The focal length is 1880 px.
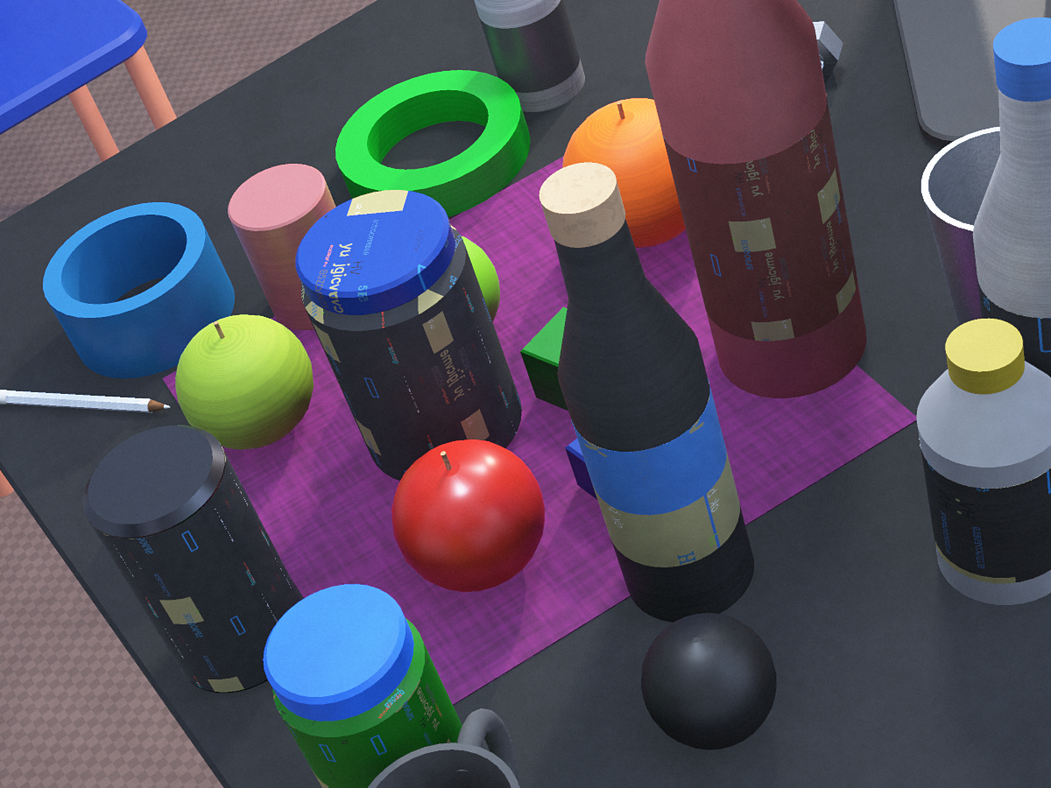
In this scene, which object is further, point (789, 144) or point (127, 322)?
point (127, 322)

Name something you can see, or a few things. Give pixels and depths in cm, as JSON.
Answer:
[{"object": "pencil", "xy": [81, 401], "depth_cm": 105.9}]

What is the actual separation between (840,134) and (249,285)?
1.159ft

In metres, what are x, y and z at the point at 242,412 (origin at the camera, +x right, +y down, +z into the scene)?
(-0.145, 0.010, 0.961)

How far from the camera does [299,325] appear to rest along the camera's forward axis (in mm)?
1060

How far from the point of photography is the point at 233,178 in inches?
46.81

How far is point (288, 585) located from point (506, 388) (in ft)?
0.489

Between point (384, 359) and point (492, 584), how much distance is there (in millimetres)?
117

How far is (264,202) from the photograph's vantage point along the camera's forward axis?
102.7 cm

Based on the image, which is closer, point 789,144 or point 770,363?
point 789,144

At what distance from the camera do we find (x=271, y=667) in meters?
0.725

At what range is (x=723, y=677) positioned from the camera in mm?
763

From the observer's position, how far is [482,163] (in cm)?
109.3

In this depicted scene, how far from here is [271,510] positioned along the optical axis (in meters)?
0.968

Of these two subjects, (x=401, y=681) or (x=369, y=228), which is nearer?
(x=401, y=681)

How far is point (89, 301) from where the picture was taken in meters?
1.109

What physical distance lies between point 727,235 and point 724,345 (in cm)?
8.1

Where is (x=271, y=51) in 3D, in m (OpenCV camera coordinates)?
(-0.390, -0.526, 2.891)
